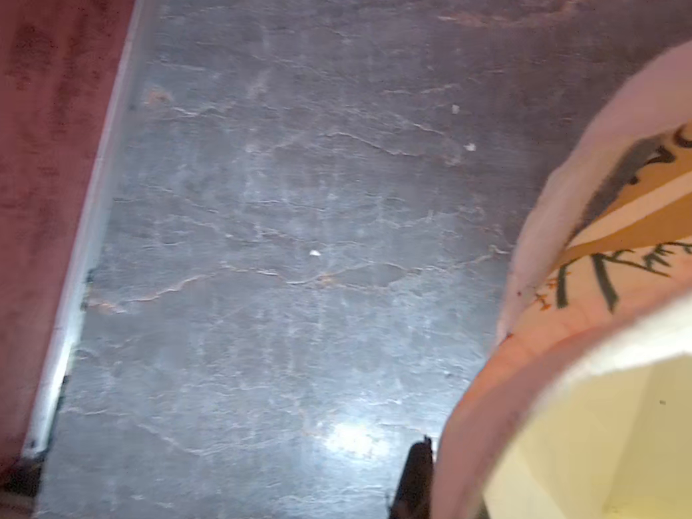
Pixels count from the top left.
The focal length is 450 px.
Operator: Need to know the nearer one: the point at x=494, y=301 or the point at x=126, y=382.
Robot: The point at x=494, y=301
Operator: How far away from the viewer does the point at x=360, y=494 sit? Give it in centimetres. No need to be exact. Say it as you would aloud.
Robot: Thirty-four centimetres
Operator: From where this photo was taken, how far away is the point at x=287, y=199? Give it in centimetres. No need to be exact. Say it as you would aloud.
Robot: Thirty-five centimetres
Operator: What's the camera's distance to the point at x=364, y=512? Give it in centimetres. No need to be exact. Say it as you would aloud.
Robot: Thirty-four centimetres
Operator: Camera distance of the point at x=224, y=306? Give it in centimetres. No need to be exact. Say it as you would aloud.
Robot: Thirty-six centimetres
